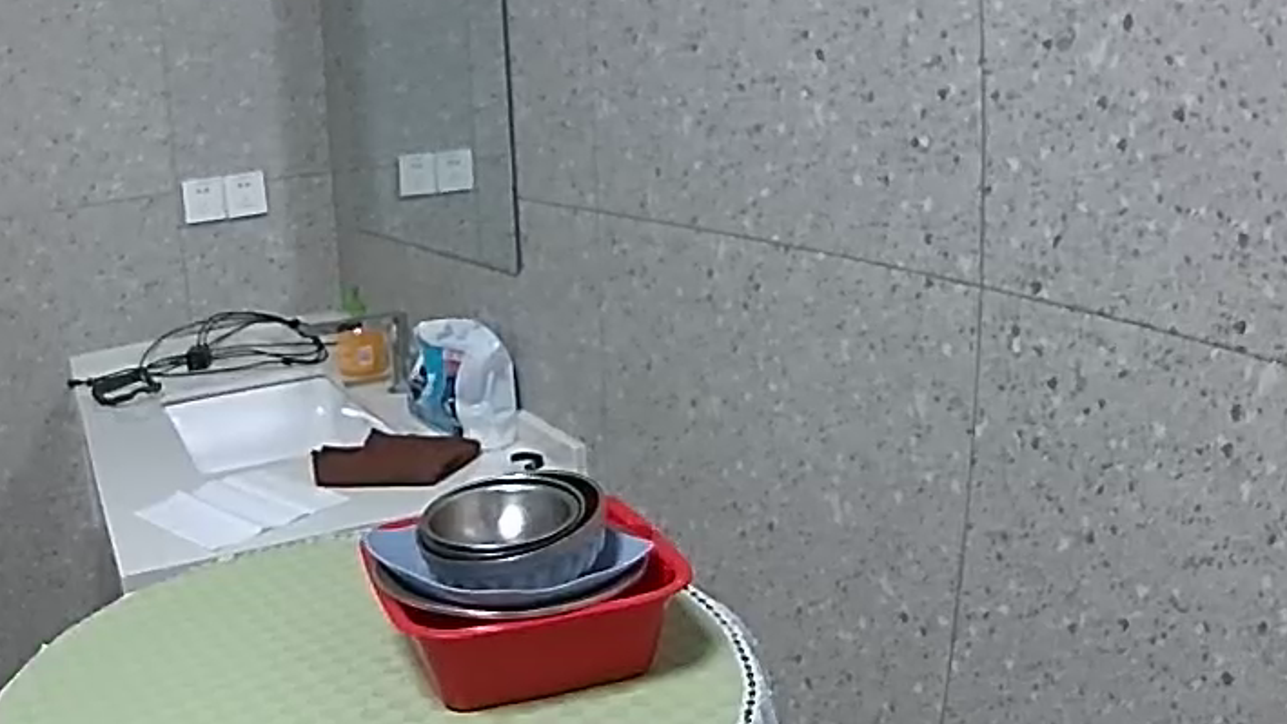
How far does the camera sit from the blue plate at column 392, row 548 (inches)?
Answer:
about 32.3 inches
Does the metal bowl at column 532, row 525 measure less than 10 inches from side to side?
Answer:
yes
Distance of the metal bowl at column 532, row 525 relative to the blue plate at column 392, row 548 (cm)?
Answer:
about 10.5 centimetres
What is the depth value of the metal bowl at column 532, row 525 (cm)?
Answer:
about 83.0 centimetres
